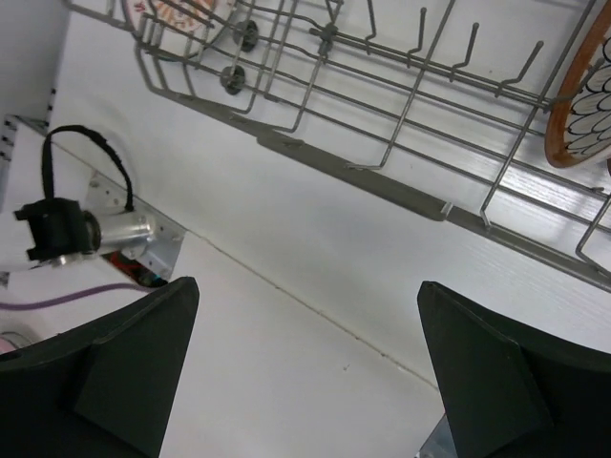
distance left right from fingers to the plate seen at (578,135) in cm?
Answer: 21 to the right
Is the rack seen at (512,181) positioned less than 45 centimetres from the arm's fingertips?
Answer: yes
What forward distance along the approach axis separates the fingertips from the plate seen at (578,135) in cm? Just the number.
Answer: 16
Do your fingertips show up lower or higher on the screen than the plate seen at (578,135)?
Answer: lower
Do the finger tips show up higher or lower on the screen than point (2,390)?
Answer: higher
